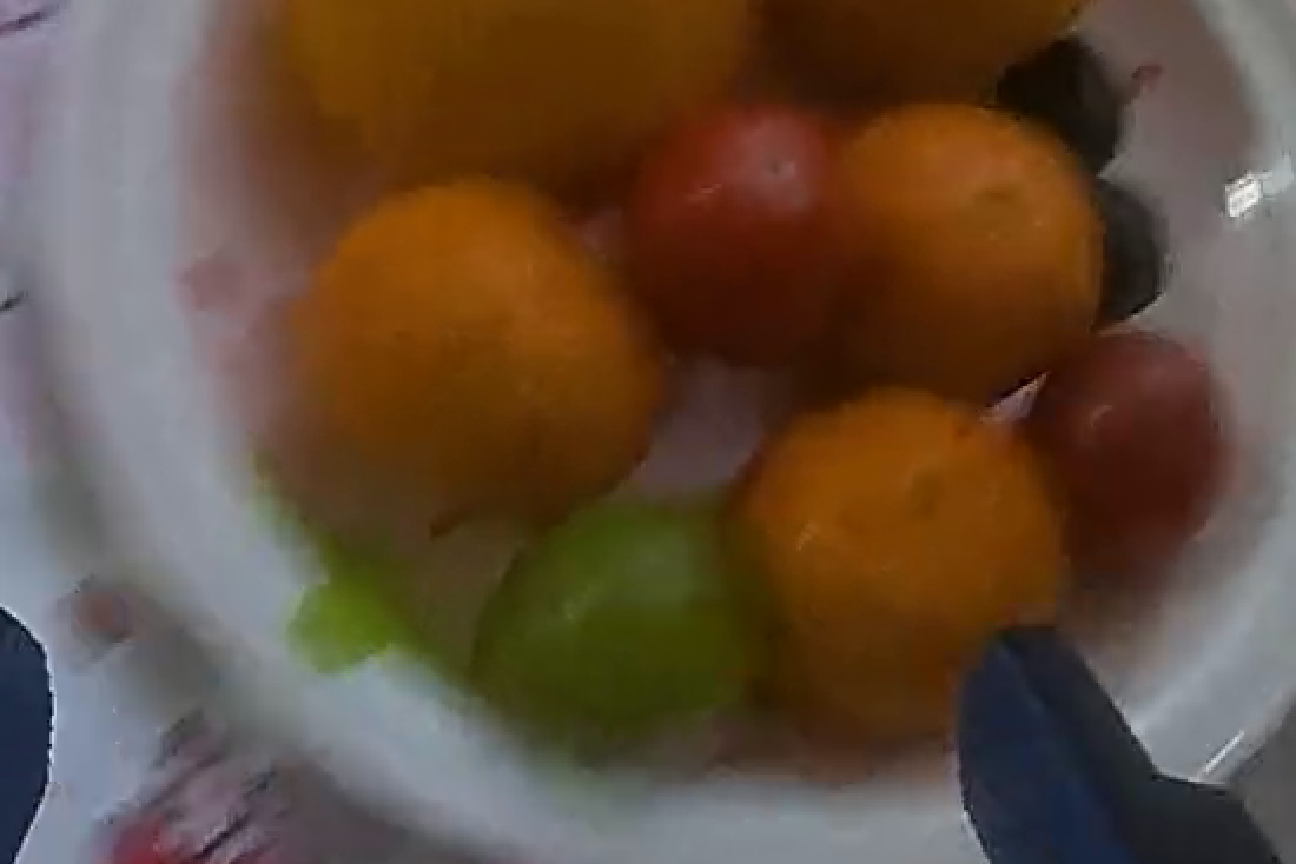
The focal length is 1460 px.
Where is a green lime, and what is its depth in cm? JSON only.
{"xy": [627, 615], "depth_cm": 15.7}
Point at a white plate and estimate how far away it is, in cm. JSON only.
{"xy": [1283, 658], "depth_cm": 16.7}
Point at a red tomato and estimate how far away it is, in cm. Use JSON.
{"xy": [1134, 427], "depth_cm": 17.9}
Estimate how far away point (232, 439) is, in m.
0.174
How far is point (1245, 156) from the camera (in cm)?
21.3
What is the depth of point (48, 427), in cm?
17.5
